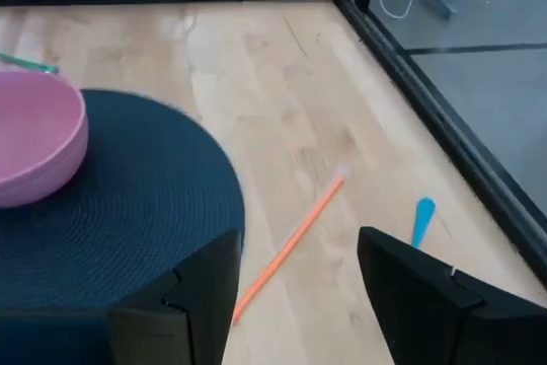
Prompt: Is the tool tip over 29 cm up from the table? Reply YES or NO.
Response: NO.

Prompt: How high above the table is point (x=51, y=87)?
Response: It's 6.5 cm up.

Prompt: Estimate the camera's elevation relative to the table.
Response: It's 29.3 cm up.

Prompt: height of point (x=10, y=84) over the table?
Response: It's 6.5 cm up.

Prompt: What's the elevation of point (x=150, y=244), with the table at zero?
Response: Its height is 0.0 cm.

